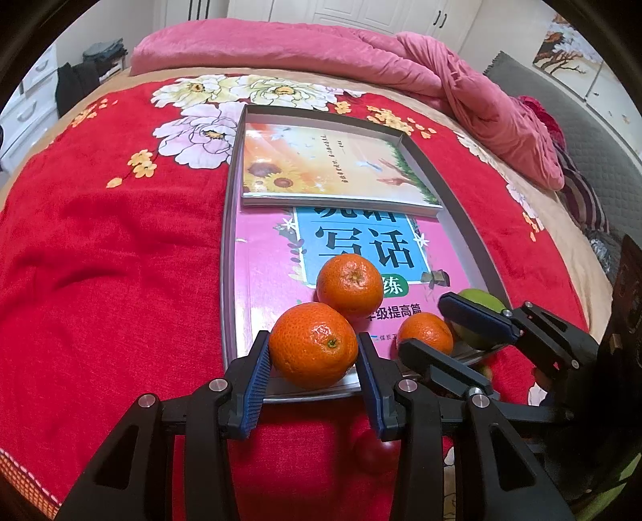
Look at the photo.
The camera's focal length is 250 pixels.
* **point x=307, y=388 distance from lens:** 10.0 cm
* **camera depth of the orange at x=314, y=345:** 9.4 cm
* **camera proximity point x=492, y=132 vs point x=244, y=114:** Point x=244, y=114
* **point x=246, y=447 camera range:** 10.6 cm
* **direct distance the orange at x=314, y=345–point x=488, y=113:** 72.0 cm
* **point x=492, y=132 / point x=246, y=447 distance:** 78.3 cm
